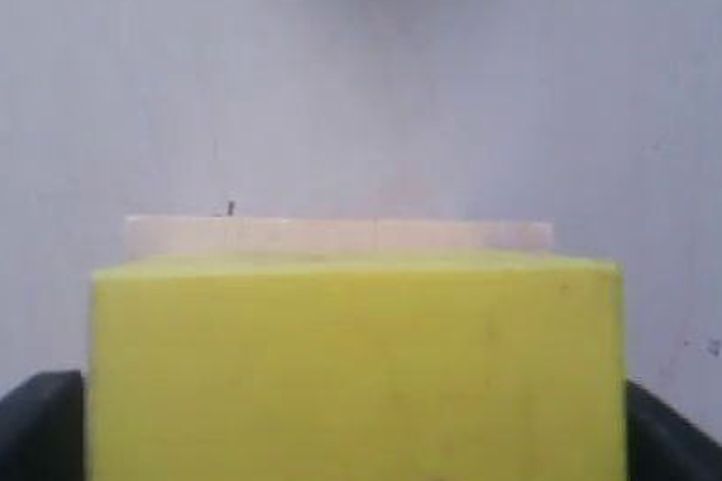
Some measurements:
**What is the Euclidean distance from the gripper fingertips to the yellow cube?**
about 2.0 centimeters

